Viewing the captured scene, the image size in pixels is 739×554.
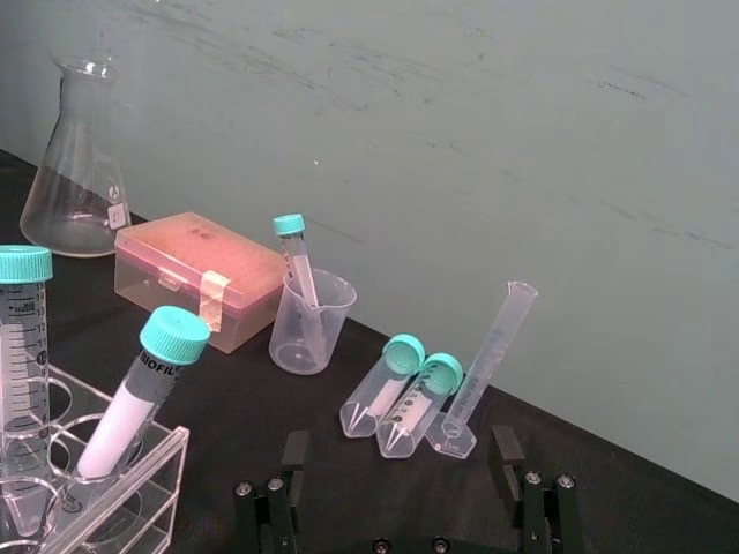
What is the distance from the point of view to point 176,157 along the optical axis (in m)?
0.778

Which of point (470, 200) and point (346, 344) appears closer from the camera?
point (346, 344)

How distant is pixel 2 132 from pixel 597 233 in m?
1.103

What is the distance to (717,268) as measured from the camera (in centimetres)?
55.7

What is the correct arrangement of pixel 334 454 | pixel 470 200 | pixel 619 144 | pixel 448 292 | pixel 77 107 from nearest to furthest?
1. pixel 334 454
2. pixel 77 107
3. pixel 619 144
4. pixel 470 200
5. pixel 448 292

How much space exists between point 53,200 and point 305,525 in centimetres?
32.4

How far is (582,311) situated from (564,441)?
29.1 centimetres

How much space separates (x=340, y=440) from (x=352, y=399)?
2.9 cm

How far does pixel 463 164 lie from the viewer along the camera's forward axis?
61.8cm

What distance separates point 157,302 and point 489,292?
46.0cm

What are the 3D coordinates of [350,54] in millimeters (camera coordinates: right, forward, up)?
(-32, 624, 317)

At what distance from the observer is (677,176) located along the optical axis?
0.537 metres

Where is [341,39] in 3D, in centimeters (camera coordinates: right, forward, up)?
(-4.5, 62.1, 33.6)

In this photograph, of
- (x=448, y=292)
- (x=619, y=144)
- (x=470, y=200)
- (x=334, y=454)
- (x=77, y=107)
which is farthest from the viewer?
(x=448, y=292)

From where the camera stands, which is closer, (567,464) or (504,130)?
(567,464)

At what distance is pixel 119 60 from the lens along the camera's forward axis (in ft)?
2.466

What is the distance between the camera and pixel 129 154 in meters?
0.810

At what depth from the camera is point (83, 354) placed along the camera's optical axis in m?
0.301

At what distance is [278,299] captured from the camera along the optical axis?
14.98 inches

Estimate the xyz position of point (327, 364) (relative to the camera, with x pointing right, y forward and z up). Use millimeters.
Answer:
(-37, 366, -64)

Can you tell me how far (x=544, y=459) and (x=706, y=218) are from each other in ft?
1.280

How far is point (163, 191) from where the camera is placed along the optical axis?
81.2 cm
